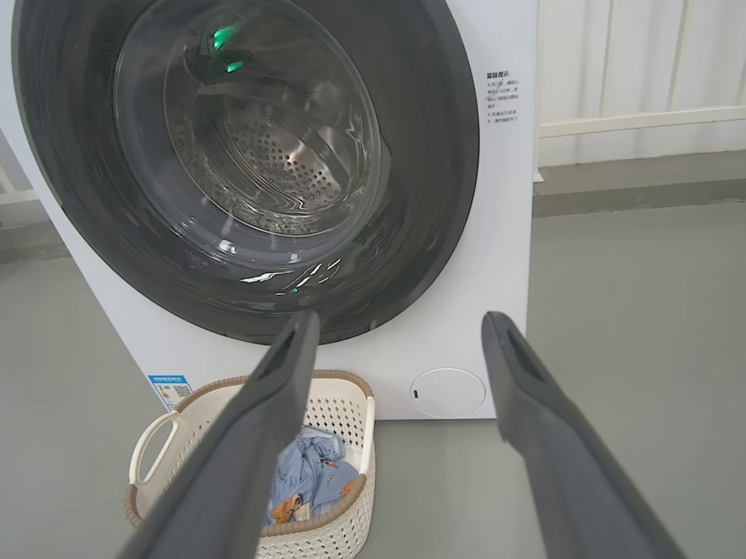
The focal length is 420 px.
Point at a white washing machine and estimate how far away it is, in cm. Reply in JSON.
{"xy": [265, 107], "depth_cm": 44.8}
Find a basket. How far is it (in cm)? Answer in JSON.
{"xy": [325, 536], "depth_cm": 40.5}
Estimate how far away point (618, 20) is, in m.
1.031
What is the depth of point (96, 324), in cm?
102.3
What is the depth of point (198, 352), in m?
0.587
